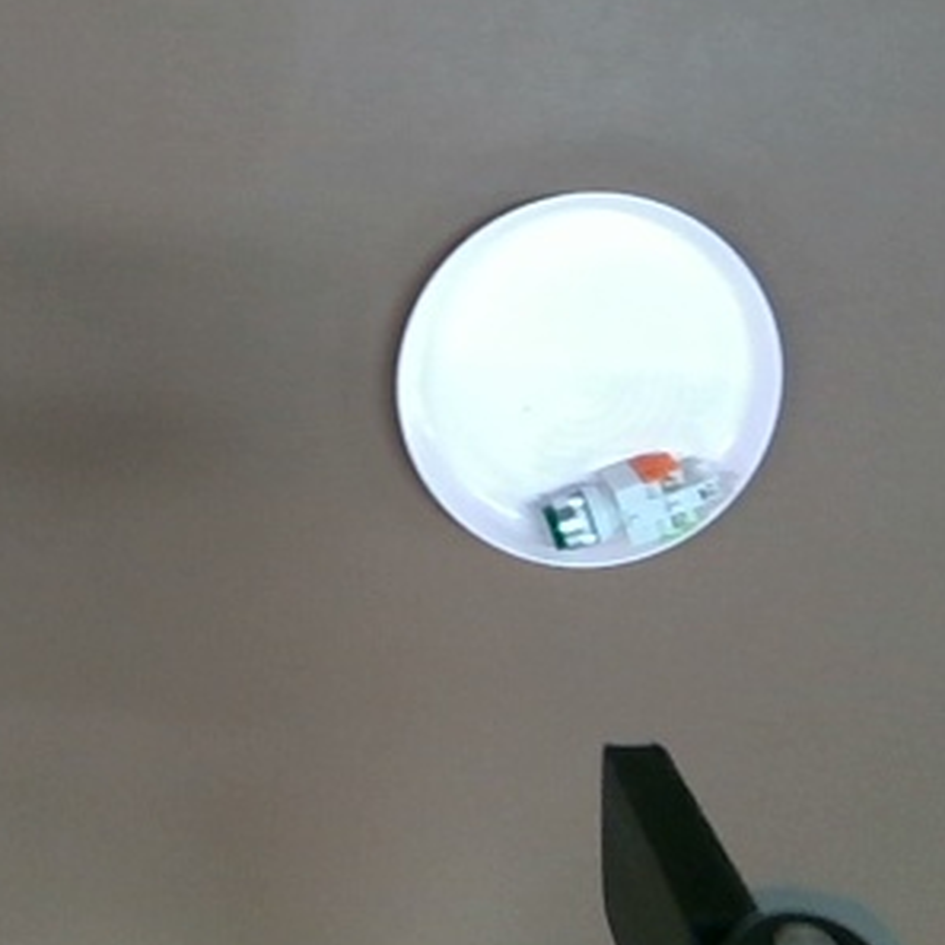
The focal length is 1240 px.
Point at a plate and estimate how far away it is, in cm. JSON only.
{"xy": [593, 332], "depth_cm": 60.3}
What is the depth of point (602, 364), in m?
0.606
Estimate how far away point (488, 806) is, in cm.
64.9
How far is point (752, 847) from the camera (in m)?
0.650
